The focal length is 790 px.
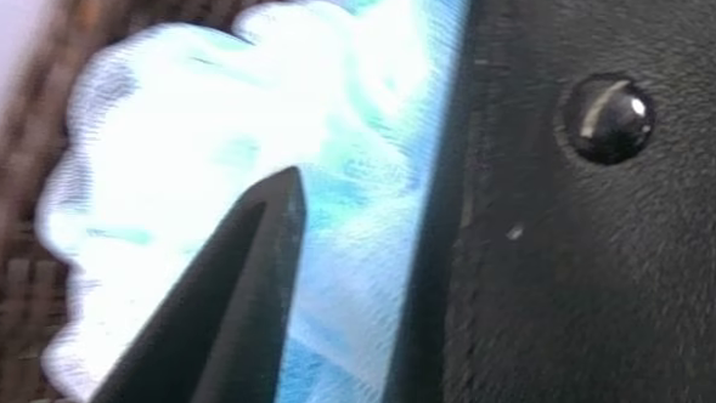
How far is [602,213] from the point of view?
0.210 feet

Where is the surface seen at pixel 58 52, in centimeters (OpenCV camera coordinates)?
(-5.9, -3.0, 16.8)

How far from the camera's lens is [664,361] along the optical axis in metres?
0.063

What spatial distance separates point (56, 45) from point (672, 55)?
13.9 cm

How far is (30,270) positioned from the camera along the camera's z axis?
182 millimetres

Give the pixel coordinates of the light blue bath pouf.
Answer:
(246,98)

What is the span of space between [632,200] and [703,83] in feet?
0.036

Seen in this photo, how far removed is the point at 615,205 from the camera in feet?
0.208

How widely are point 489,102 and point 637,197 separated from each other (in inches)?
0.59

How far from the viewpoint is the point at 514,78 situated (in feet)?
0.217

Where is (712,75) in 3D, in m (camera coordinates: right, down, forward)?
(0.029, -0.010, 0.060)

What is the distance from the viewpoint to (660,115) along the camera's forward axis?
0.203 ft

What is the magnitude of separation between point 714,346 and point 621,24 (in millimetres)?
28

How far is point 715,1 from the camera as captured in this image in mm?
60

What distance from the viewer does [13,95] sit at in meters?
0.177
